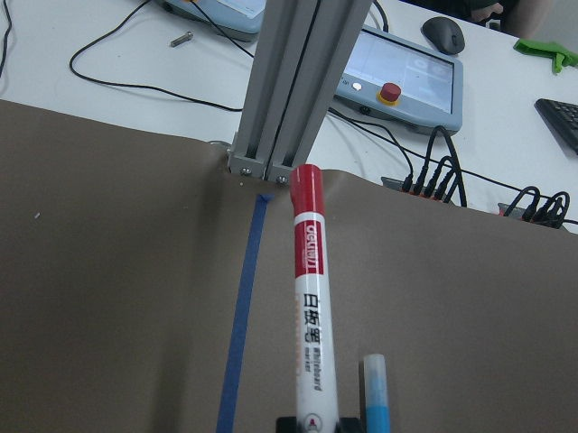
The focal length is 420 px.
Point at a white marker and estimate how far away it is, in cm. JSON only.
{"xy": [318, 415], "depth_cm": 14.8}
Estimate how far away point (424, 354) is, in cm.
32.4
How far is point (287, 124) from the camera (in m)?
0.329
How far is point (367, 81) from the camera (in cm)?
66.2
